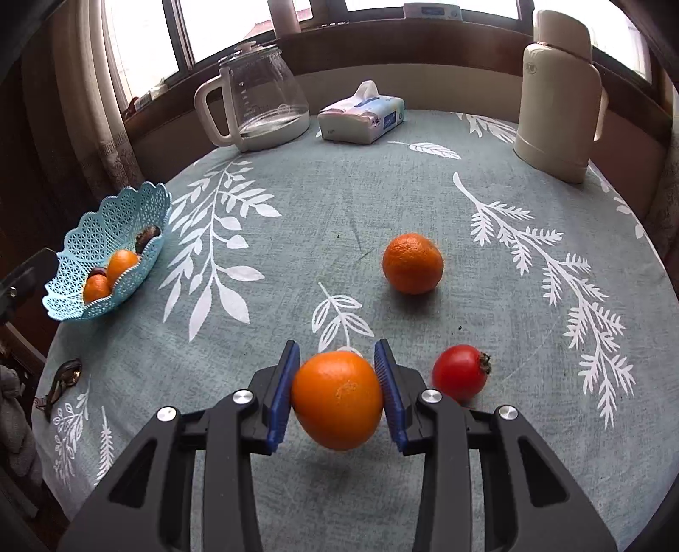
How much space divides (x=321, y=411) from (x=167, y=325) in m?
0.168

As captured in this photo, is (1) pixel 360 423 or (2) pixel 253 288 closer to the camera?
(1) pixel 360 423

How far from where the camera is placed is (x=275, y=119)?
1.295ft

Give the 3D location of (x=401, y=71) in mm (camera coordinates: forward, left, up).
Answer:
(420, -140, 452)

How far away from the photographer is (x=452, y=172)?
24.8 cm

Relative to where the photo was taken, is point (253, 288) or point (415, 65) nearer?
point (253, 288)

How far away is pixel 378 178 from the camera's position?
0.260 meters

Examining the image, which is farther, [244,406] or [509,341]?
[509,341]

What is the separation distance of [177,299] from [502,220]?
295 millimetres

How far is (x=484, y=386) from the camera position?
0.117 m

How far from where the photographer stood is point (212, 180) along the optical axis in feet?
1.130

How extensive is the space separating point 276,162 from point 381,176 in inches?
6.21

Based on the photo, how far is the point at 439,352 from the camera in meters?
0.137

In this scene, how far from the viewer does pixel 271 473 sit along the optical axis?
10.3 cm

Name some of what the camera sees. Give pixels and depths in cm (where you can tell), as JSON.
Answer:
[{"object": "round orange fruit", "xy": [337, 398], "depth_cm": 8.3}, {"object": "latticed pale-blue plastic basket", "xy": [77, 250]}]

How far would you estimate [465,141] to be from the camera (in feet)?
1.006

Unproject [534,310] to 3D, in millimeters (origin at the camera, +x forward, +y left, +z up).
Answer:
(137, -131, -20)

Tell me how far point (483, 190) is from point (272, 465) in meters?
0.284
